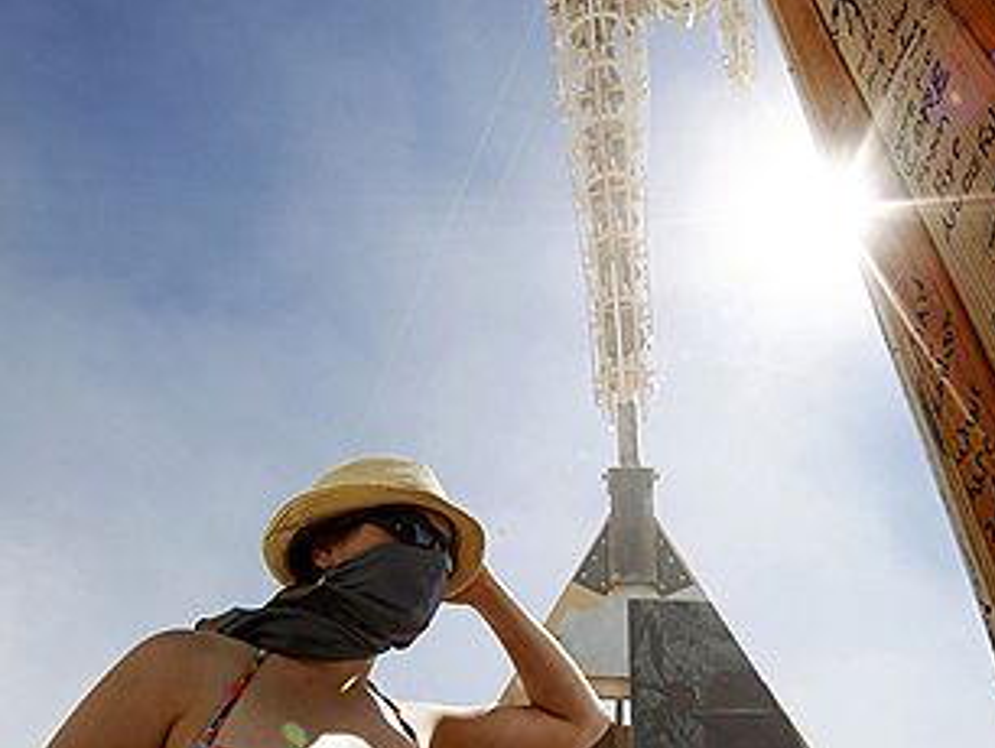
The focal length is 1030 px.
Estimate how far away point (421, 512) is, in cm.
143.3
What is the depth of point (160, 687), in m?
1.064
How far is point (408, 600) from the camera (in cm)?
131.1
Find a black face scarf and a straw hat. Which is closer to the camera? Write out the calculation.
Black face scarf: pixel (349, 606), depth ≈ 125.4 cm
Straw hat: pixel (365, 495), depth ≈ 139.2 cm
Compare the depths: 125.4 < 139.2
Closer: black face scarf
